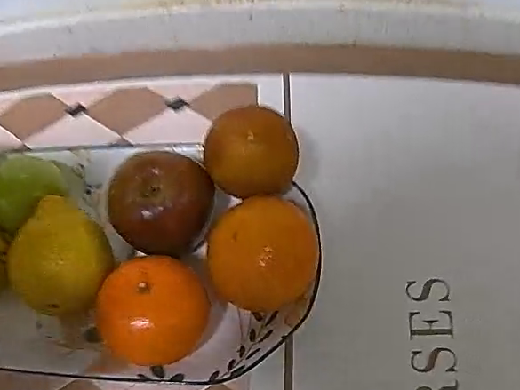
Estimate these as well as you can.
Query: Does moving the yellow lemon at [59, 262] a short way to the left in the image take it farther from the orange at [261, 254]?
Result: Yes
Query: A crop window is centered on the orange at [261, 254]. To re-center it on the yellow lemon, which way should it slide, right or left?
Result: Left
